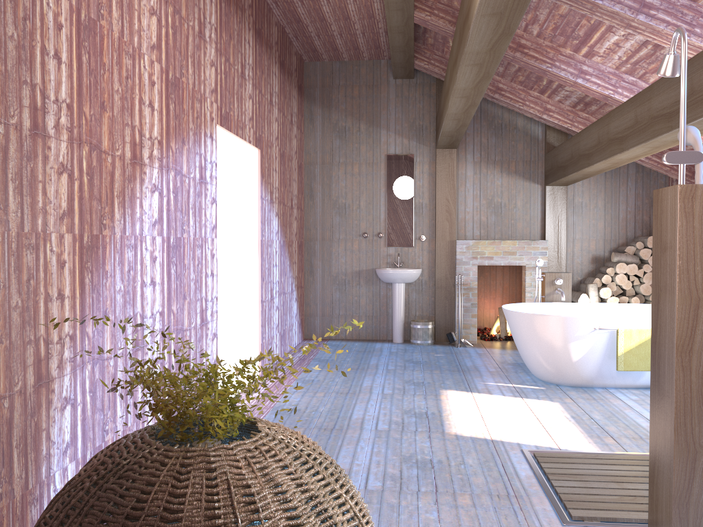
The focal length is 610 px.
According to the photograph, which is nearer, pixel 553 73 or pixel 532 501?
pixel 532 501

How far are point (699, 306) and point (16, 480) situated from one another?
8.83 ft

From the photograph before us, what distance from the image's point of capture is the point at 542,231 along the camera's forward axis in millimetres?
7734

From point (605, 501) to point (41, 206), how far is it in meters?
2.86

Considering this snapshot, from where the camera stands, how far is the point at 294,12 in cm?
625

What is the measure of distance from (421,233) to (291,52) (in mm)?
2738

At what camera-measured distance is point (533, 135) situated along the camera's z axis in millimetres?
7706

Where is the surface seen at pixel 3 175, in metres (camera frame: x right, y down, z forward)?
(-1.26, -0.32, 2.21)

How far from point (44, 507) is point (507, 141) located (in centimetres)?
669

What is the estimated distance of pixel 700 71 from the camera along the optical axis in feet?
11.7

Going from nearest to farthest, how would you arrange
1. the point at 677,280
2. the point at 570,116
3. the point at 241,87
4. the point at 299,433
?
the point at 299,433, the point at 677,280, the point at 241,87, the point at 570,116

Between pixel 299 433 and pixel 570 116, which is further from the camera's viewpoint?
pixel 570 116

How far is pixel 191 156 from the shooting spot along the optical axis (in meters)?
4.04

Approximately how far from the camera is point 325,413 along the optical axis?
14.7 feet

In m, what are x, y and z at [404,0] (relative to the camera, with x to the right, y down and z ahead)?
(0.46, -2.30, 5.31)

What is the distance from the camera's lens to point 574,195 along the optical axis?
7.68 m

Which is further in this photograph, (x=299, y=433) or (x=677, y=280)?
(x=677, y=280)

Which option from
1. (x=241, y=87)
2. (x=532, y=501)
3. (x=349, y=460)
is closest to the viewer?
(x=532, y=501)

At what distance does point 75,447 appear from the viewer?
2.69m

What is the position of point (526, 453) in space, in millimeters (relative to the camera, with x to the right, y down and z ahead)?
(1036, 1125, 3609)

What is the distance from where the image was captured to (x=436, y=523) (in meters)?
2.72

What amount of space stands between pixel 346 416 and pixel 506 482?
58.3 inches

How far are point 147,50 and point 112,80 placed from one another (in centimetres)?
48
